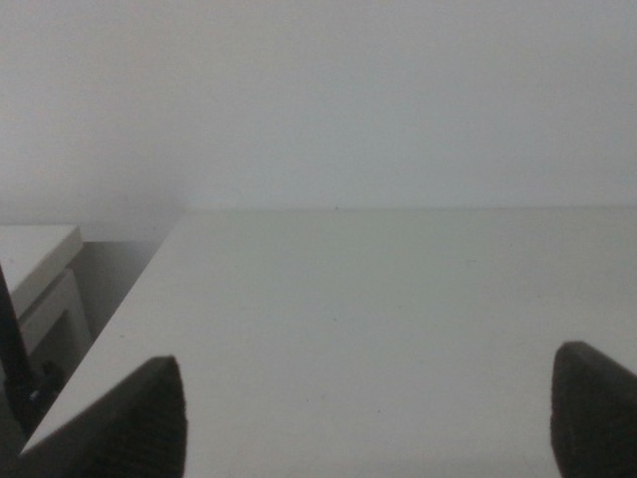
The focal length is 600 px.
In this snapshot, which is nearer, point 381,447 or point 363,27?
point 381,447

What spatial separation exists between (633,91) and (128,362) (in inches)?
20.30

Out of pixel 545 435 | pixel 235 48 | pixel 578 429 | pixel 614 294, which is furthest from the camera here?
pixel 235 48

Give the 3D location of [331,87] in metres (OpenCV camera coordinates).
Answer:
(0.013, -0.150, 0.597)

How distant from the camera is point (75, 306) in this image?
669 millimetres

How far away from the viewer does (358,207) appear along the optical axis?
0.65 meters

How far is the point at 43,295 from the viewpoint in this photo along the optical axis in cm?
61.0

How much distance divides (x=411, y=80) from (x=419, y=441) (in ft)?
1.18

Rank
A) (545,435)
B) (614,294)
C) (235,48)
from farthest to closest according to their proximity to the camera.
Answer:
(235,48)
(614,294)
(545,435)

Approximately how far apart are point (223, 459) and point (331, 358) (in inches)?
4.22

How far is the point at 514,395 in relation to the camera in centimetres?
38.1

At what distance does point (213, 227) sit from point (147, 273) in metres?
0.10

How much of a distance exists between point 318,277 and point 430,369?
0.15 metres

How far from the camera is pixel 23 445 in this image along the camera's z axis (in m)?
0.51

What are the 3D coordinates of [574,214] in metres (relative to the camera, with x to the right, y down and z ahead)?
(0.265, -0.026, 0.615)

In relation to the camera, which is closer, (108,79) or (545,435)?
(545,435)

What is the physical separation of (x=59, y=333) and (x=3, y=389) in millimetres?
151

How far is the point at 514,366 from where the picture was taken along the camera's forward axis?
15.97 inches

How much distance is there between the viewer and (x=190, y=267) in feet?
1.85

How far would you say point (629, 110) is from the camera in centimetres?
58.3

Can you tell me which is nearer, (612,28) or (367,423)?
(367,423)

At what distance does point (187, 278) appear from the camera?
21.49 inches

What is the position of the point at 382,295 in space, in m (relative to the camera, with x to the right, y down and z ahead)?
(0.053, 0.047, 0.496)
